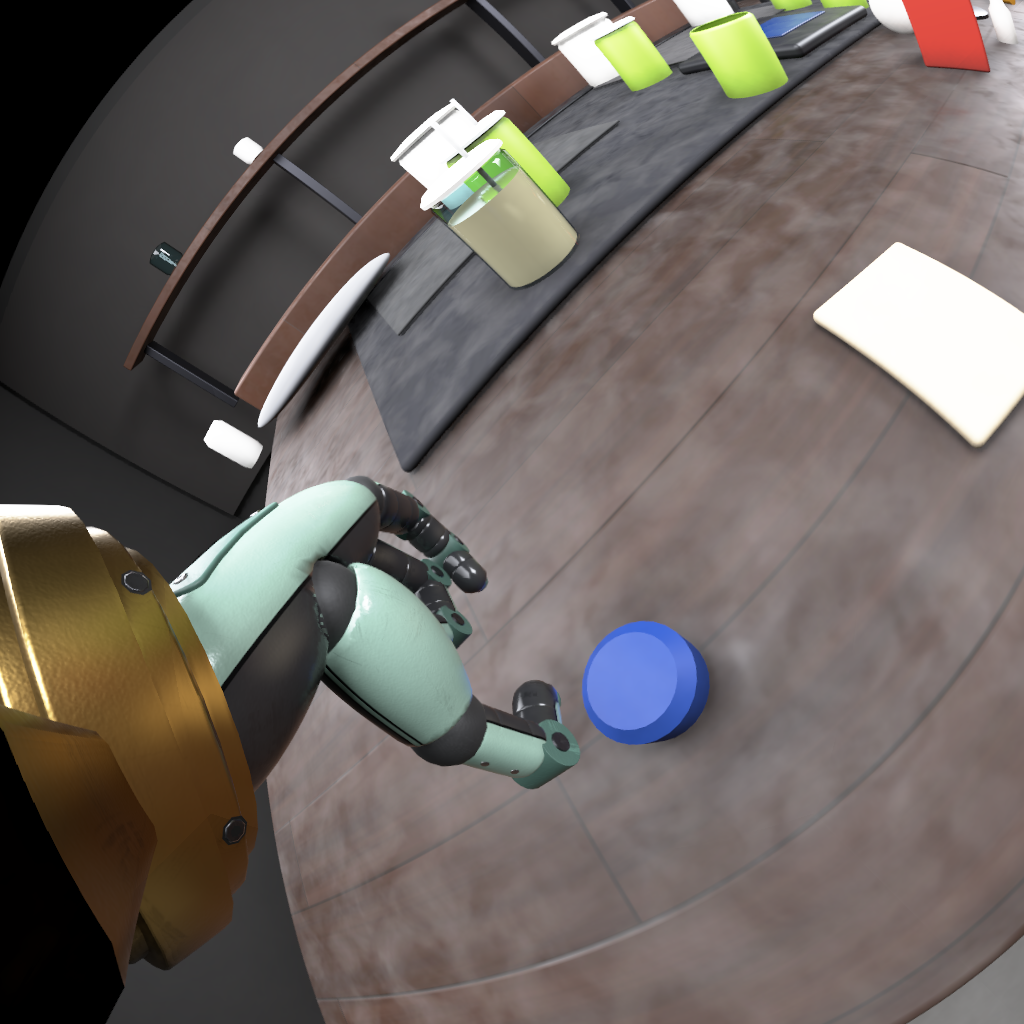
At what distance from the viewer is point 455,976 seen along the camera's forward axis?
15.5cm

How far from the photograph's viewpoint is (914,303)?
146 mm

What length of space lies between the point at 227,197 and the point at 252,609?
2.02 meters

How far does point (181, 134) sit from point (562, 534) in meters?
2.50

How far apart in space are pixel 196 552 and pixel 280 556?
2.48 meters

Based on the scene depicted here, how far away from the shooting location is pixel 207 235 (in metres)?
1.25

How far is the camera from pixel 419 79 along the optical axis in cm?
141.2

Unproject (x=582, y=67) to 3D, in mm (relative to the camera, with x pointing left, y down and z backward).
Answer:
(-175, -1103, -704)

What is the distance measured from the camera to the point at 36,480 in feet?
4.07

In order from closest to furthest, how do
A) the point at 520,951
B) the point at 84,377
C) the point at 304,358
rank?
1. the point at 520,951
2. the point at 304,358
3. the point at 84,377

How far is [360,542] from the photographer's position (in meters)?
0.09

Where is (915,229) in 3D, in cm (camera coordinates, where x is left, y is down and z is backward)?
(-25.7, -18.0, -15.8)

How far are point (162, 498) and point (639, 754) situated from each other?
2.72m

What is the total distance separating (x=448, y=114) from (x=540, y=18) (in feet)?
6.55

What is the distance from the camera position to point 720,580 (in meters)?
0.18

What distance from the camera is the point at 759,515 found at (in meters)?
0.18

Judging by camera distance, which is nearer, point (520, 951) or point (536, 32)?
point (520, 951)

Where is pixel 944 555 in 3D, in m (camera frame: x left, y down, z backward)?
(-0.170, 0.017, -0.116)

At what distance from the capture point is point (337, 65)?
1223 millimetres

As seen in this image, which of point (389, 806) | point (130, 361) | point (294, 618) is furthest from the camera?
point (130, 361)

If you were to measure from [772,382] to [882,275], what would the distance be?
0.332 ft

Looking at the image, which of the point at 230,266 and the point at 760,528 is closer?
the point at 760,528
